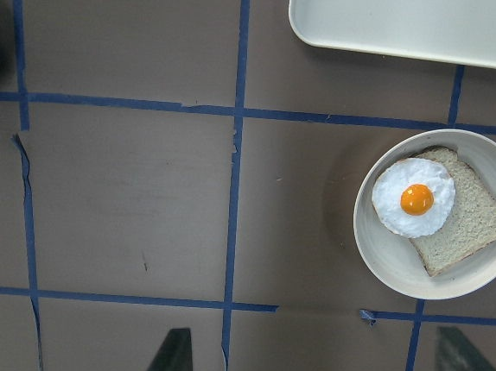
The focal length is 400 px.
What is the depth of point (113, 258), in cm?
48.9
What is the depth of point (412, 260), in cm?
48.5
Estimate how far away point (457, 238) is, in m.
0.465
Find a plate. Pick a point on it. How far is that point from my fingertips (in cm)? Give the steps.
Where the fingertips would meet: at (309, 337), depth: about 16.0 cm
Plate: at (389, 254), depth: about 48.2 cm
Forward = object depth - fingertip depth = 48.2 - 16.0 = 32.2 cm
Right of the fingertips: about 11.9 cm
Down from the fingertips: about 1.6 cm
Straight-line distance = sqrt(forward^2 + right^2 + down^2) = sqrt(32.2^2 + 11.9^2 + 1.6^2) = 34.4 cm
